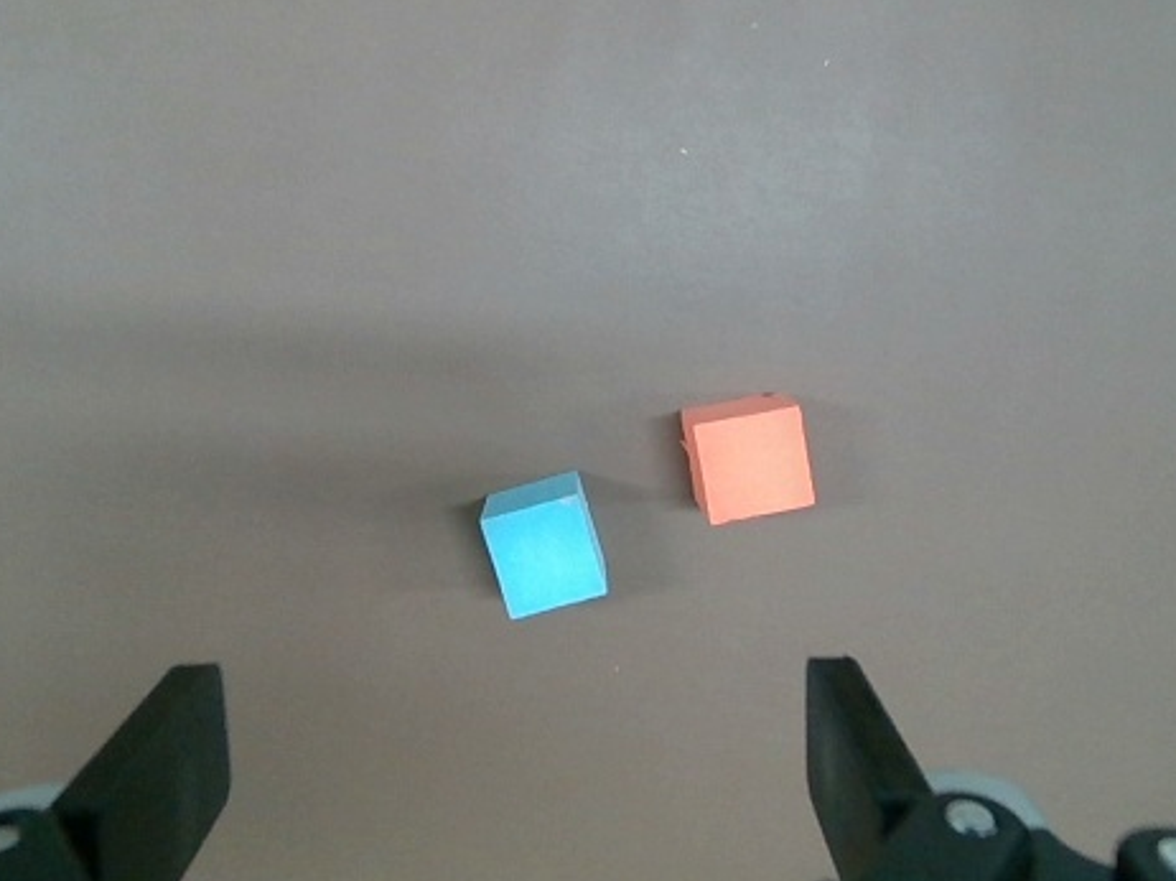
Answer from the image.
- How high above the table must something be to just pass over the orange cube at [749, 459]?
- 2.3 inches
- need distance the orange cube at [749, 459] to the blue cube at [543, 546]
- 5.0 inches
